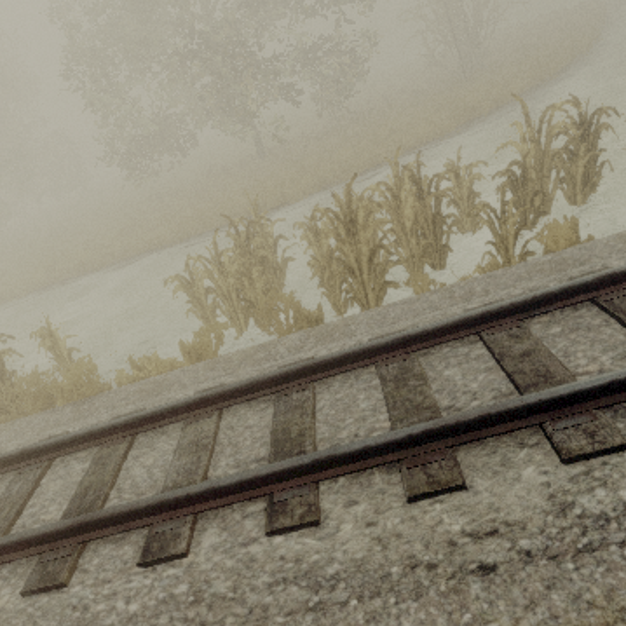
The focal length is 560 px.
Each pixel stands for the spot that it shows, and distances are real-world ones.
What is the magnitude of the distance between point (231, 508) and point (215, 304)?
558cm

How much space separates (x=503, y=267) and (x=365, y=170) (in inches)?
466

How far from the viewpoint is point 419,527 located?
335 cm

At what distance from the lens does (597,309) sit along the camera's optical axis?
507 cm

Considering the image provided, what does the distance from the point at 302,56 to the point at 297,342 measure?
20258mm

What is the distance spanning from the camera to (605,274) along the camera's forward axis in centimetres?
510

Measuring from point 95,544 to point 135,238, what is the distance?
1696 cm

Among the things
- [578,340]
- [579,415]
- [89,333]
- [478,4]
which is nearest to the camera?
[579,415]

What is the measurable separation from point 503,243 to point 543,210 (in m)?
2.34

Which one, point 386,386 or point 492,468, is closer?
point 492,468

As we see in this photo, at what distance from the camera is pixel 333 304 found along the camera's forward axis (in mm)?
8704

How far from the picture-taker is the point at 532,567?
3.01 m

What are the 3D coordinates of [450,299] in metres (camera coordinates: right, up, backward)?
(1.57, 0.11, -6.60)

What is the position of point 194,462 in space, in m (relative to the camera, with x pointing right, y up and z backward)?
(-1.05, -1.33, -4.72)

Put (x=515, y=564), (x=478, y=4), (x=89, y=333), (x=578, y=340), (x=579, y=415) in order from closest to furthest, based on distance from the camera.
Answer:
(x=515, y=564), (x=579, y=415), (x=578, y=340), (x=89, y=333), (x=478, y=4)

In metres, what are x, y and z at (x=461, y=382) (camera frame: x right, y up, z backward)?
(1.23, -0.61, -4.67)

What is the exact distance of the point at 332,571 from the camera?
3.28 meters

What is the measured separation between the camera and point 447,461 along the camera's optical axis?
12.3 feet

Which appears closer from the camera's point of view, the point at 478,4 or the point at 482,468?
the point at 482,468
